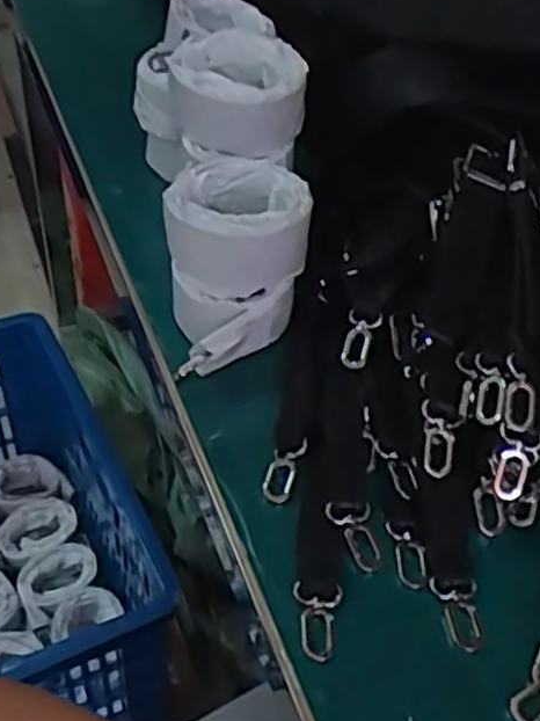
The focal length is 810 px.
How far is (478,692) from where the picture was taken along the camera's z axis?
1.346ft

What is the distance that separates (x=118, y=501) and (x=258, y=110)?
684 millimetres

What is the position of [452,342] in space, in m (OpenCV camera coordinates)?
(0.108, -0.011, 0.479)

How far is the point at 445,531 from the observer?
471 mm

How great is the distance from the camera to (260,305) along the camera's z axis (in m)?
0.55

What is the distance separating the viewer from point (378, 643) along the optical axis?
427mm

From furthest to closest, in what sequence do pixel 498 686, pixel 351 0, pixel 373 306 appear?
pixel 351 0 > pixel 373 306 > pixel 498 686

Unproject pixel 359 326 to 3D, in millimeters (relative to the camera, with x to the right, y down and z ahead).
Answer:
(60, -23, 542)

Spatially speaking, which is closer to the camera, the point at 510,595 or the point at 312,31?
the point at 510,595

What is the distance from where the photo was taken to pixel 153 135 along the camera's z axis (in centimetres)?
69.9

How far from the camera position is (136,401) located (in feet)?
4.00

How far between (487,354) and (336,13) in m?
0.36

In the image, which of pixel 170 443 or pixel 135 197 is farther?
pixel 170 443

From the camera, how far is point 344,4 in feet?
2.23

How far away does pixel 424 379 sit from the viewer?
49.9 centimetres

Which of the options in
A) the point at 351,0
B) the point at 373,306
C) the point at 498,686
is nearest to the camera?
the point at 498,686

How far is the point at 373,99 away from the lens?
65.6 centimetres

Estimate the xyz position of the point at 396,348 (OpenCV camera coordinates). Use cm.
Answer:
(8.1, -0.8, 52.0)

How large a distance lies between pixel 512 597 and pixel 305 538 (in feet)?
0.39

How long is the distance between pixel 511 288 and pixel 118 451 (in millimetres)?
791

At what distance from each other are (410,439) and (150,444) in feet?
2.47

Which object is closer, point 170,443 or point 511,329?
point 511,329

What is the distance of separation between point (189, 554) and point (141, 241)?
0.51 meters
